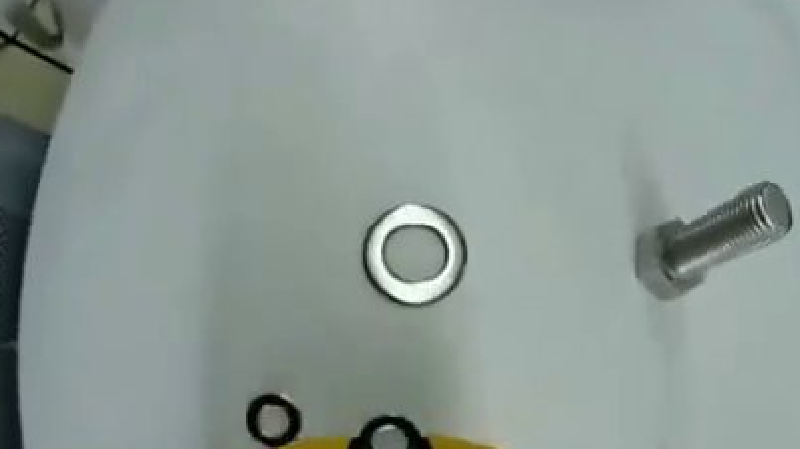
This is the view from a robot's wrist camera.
Query: Tell me whether the large bolt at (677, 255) is left or right of the small washer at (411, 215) in the image.
Result: right
Query: width of the small washer more than 0.073 m? Yes or no?
Result: no
